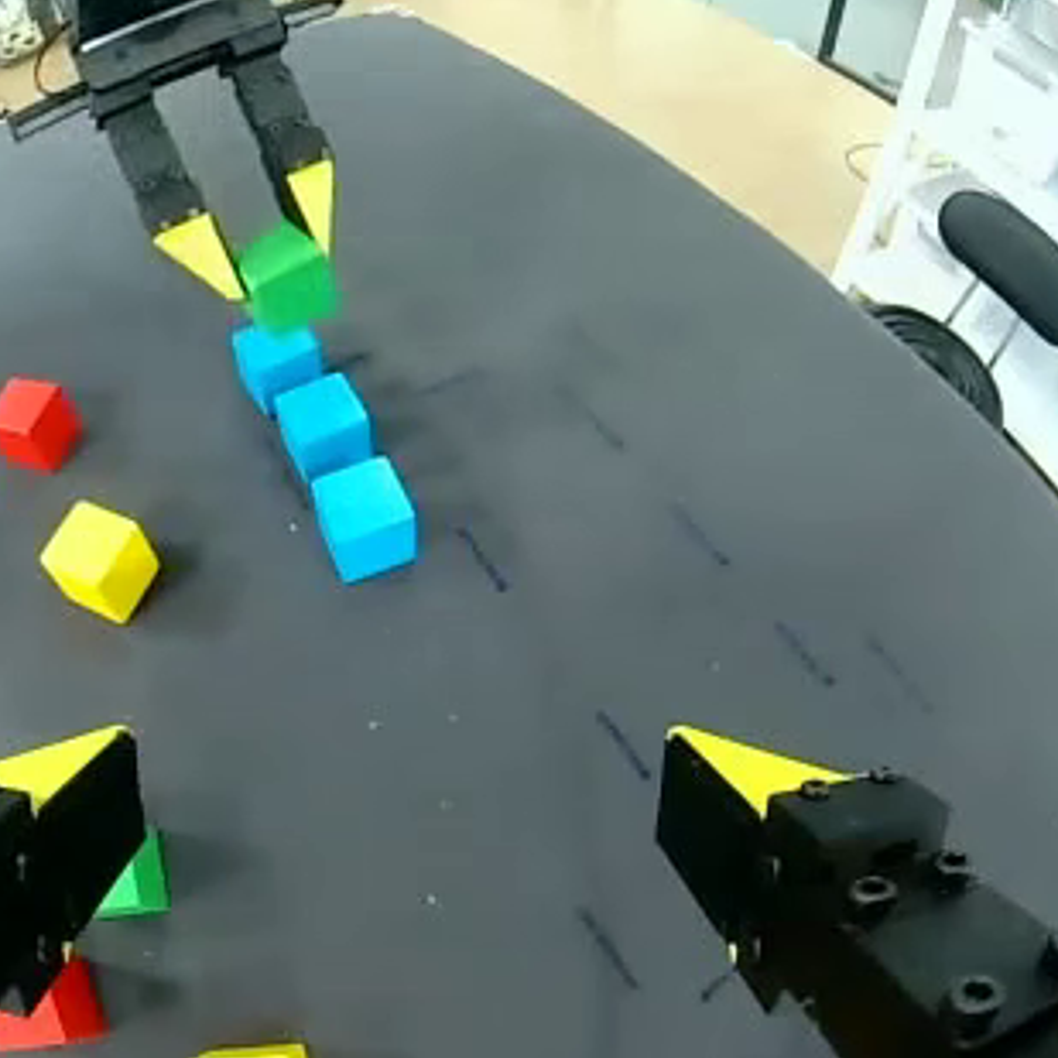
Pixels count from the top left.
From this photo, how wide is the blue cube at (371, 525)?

3.4 centimeters.

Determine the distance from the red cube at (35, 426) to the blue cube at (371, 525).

16.1 centimeters.

